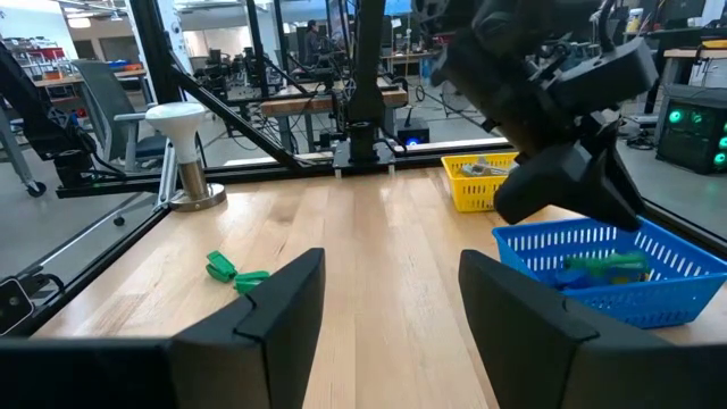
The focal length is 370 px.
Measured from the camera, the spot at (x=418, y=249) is 0.47 m away.
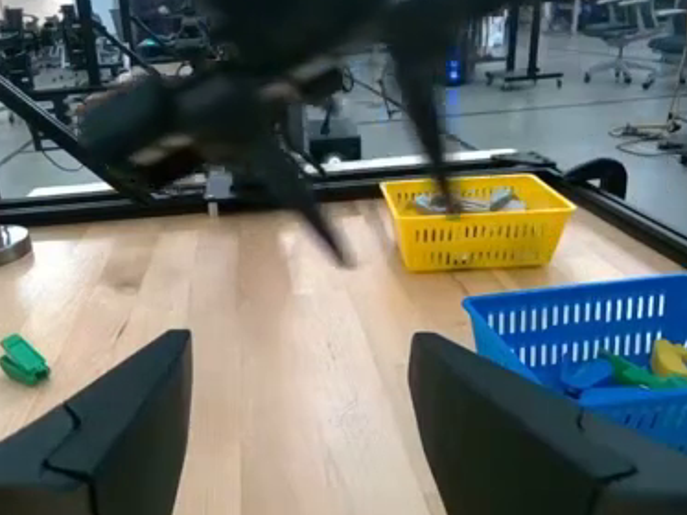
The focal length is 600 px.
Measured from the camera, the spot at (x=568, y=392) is 0.39 m away.
